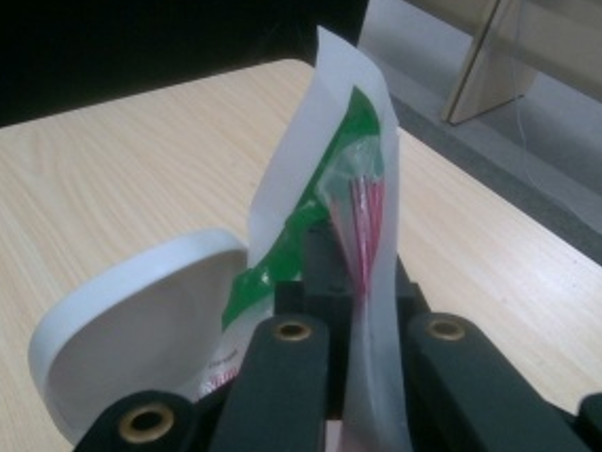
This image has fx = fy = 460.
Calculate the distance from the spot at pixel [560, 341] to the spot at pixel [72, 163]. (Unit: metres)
0.431 metres
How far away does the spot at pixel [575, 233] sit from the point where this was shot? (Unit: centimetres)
144.9 centimetres
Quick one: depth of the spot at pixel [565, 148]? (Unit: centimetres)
178.8 centimetres
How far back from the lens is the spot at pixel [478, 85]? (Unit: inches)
66.5 inches
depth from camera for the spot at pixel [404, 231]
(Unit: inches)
16.2 inches
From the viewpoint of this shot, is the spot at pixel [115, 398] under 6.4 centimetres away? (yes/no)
no
